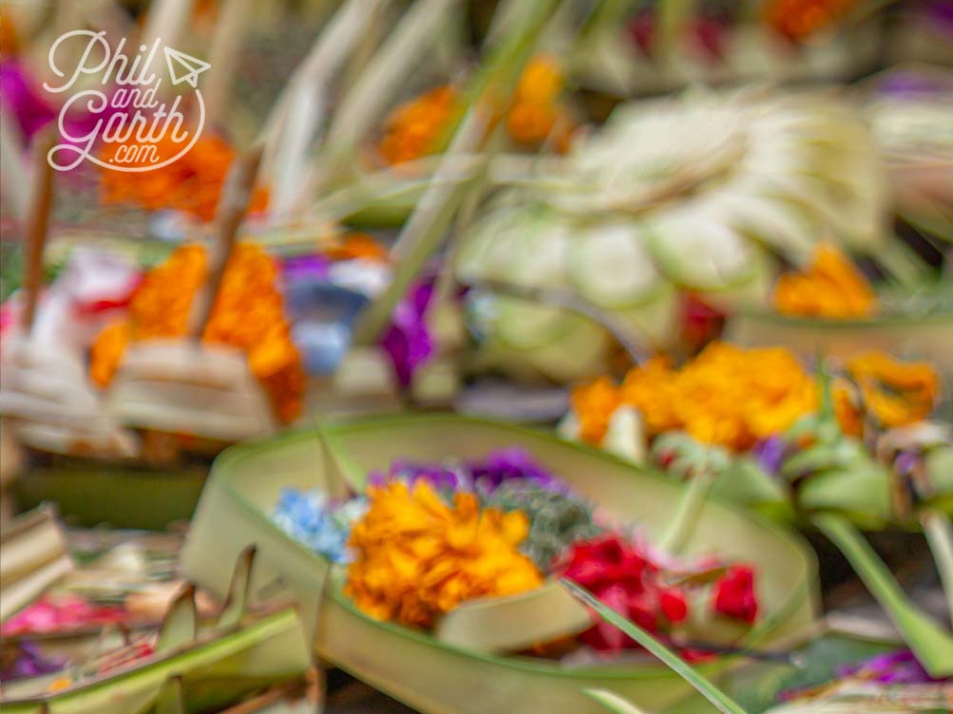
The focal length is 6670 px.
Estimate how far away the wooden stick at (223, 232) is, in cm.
142.2
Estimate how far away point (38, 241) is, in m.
1.410
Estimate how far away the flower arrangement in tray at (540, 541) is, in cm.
136.9
